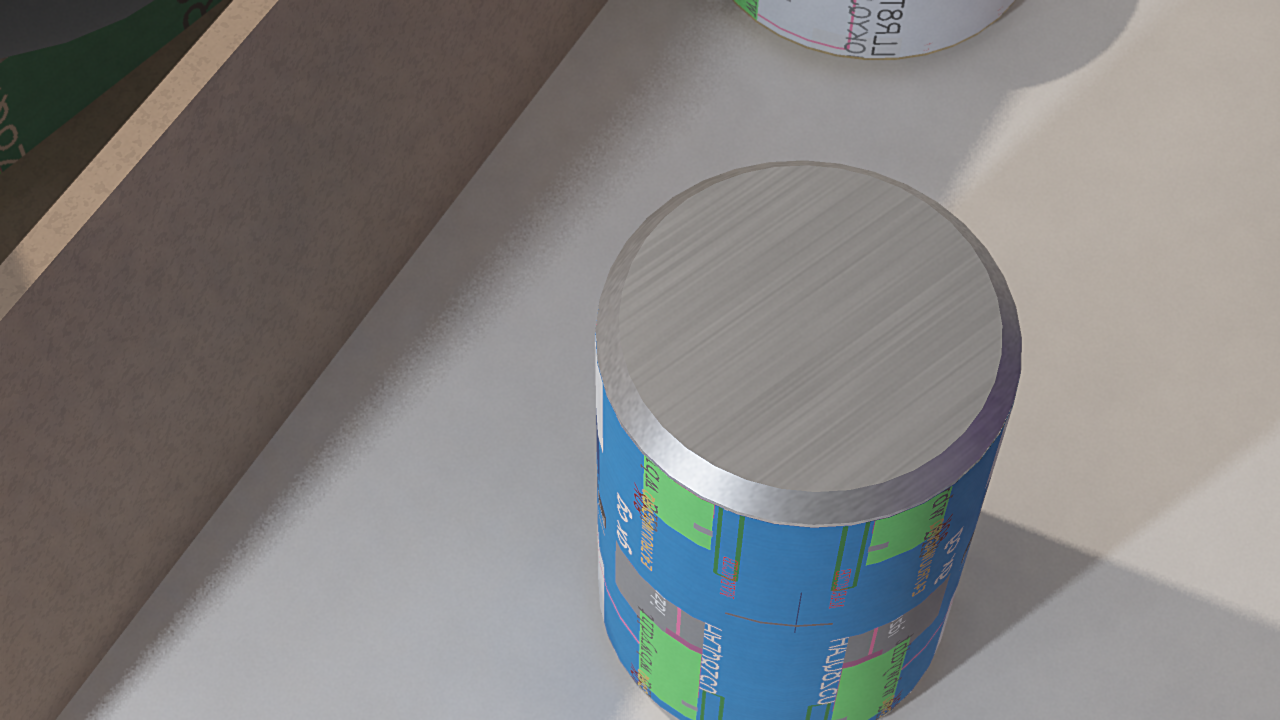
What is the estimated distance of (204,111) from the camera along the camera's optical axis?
1.325ft

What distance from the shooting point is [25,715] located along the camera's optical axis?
1.481ft

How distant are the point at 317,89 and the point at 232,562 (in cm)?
10.9

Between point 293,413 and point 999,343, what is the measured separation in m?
0.183

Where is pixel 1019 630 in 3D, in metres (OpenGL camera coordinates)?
(0.081, -0.057, -0.478)

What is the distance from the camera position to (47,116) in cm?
53.2

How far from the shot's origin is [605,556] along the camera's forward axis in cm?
44.1

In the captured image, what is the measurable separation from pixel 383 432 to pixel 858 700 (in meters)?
0.126

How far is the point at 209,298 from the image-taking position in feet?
1.443

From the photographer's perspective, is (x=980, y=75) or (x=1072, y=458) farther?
(x=980, y=75)

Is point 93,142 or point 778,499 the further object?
point 93,142

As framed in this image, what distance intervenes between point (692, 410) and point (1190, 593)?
0.515 feet

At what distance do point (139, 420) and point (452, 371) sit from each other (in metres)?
0.091

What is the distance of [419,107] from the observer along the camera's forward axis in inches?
19.26

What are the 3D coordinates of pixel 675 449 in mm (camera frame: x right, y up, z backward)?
(6, -15, -375)

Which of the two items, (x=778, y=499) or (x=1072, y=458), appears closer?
(x=778, y=499)

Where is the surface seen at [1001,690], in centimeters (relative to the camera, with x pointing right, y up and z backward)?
(7.6, -6.9, -47.1)

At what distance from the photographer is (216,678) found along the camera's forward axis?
0.470m

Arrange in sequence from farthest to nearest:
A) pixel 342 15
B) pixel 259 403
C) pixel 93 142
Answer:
pixel 93 142 → pixel 259 403 → pixel 342 15

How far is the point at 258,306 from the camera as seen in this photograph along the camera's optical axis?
1.515 feet

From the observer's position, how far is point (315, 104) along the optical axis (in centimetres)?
44.3

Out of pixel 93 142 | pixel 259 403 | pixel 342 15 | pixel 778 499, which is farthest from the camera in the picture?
pixel 93 142

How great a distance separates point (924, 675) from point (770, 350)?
11.7cm
